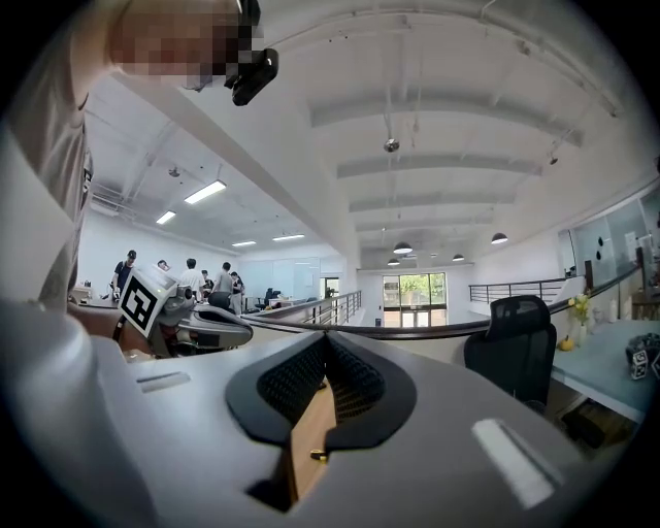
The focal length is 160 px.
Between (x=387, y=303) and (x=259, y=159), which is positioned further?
(x=387, y=303)

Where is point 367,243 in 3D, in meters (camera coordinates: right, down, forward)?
(1.579, -0.655, 6.319)

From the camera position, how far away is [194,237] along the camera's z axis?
4.96 metres

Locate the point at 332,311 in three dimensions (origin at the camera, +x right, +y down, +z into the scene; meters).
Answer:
(0.069, 1.137, 3.293)

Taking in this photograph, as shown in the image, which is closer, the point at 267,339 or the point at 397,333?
the point at 397,333

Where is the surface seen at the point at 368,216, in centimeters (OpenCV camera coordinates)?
(133.0, -148.2, 510.1)

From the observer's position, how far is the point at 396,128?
2075mm

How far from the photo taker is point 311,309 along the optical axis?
2.28 m

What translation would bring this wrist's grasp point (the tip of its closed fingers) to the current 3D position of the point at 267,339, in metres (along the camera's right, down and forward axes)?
(-0.368, 0.434, 0.746)

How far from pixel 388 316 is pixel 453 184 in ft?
18.05

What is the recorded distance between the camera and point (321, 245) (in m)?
6.03

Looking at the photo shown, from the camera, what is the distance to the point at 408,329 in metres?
0.71

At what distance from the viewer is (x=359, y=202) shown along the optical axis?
15.226 feet

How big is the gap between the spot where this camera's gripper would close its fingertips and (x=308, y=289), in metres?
5.88

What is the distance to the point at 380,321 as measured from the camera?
601.7cm

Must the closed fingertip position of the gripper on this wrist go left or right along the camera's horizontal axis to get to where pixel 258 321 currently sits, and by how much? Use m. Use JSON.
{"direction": "left", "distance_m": 0.474}

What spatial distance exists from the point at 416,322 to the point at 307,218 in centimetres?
682.7

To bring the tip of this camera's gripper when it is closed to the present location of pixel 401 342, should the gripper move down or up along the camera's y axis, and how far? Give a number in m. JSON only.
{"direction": "down", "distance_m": 0.334}

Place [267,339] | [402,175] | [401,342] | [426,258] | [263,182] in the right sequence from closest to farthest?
1. [401,342]
2. [267,339]
3. [263,182]
4. [402,175]
5. [426,258]

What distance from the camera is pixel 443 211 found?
453.2 cm

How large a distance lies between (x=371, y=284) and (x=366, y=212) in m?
3.00

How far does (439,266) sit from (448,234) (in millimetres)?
1407

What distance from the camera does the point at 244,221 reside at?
18.419 ft

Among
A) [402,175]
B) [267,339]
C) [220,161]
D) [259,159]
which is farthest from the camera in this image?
[402,175]

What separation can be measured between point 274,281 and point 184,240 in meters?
3.98

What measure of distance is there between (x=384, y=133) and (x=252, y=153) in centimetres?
245.2

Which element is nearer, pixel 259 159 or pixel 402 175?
pixel 259 159
